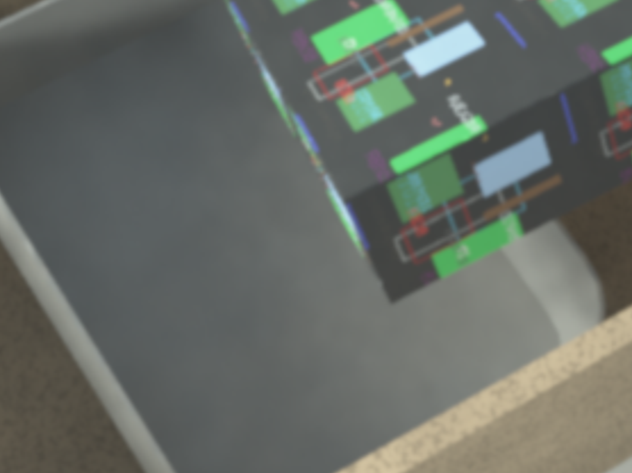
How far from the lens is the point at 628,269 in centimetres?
88.0

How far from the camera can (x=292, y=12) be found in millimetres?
752

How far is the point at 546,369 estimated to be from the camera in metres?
0.621

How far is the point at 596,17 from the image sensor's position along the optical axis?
67.3 centimetres

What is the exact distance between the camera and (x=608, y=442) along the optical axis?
0.764 m

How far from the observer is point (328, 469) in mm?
792

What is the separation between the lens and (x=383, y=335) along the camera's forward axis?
82.3 cm
